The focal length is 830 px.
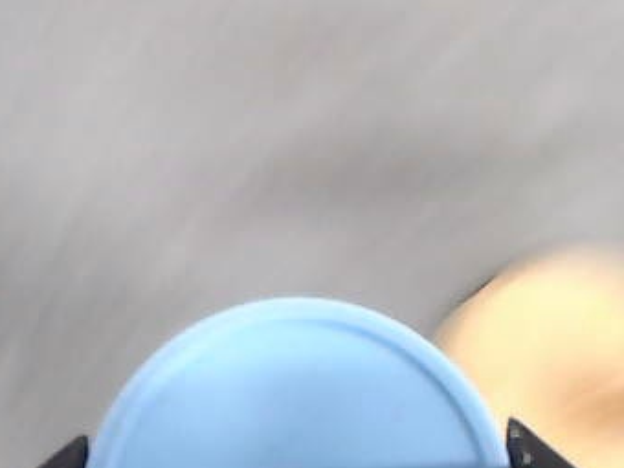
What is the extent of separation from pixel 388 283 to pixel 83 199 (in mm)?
143

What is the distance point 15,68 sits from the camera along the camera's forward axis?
1.211 feet

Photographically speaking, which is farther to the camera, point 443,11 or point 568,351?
point 443,11

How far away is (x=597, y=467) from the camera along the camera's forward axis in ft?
1.222

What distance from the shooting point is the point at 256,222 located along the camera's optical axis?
379 mm

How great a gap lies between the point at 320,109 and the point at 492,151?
95mm

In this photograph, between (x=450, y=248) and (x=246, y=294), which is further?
(x=450, y=248)

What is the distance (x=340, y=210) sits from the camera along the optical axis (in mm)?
395

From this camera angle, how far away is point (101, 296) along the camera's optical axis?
34.4 centimetres

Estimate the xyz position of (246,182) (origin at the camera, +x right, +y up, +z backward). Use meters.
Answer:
(-0.030, 0.024, -0.385)

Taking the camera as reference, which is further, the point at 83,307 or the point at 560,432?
the point at 560,432

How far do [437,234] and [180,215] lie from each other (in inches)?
4.96

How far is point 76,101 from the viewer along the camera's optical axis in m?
0.373

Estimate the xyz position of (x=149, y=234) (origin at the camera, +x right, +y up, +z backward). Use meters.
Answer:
(-0.071, 0.000, -0.361)

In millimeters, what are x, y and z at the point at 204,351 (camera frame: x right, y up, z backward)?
(-14, -16, -111)

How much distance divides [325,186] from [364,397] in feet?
0.955

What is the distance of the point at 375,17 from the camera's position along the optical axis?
0.444 metres

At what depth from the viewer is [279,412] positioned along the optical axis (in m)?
0.109

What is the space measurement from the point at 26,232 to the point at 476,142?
228 millimetres

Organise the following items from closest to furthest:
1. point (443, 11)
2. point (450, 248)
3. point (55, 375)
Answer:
point (55, 375)
point (450, 248)
point (443, 11)

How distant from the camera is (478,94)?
0.447 metres

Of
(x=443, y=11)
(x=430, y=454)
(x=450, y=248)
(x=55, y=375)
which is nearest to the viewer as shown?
(x=430, y=454)

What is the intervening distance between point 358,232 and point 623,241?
14.8cm
